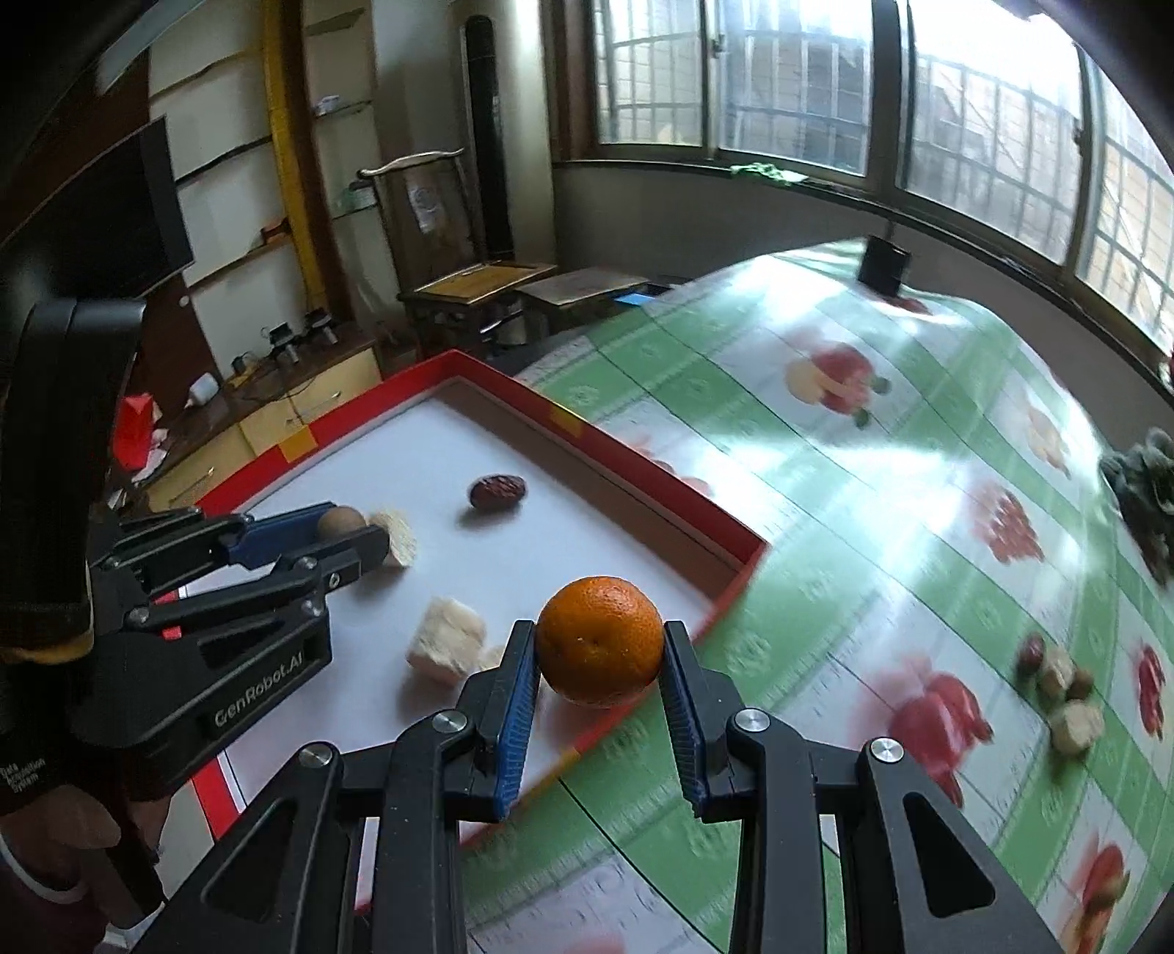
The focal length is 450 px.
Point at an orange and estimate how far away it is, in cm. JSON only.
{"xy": [599, 641], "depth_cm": 10.3}
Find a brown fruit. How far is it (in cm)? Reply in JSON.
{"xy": [340, 523], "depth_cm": 16.4}
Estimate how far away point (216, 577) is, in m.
0.207
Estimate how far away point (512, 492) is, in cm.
23.2
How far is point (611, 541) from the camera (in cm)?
22.7
